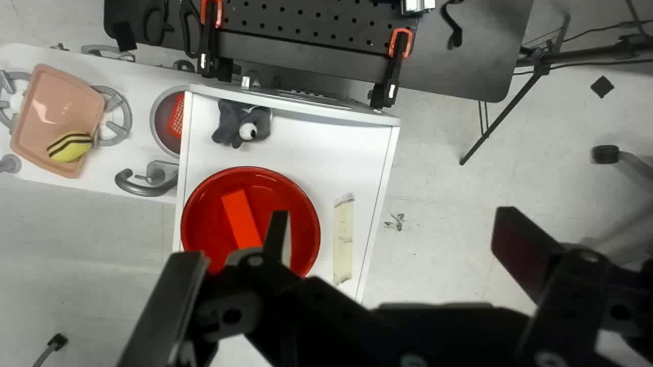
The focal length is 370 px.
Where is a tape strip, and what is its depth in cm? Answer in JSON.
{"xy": [344, 239], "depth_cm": 47.3}
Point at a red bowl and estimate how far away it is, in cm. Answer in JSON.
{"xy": [278, 190], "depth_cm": 44.8}
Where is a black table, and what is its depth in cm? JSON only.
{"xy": [306, 30], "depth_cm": 52.5}
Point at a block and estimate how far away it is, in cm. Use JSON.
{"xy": [241, 216], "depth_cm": 44.4}
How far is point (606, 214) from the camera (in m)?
1.35
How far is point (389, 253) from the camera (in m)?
1.39
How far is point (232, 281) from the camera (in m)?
0.11
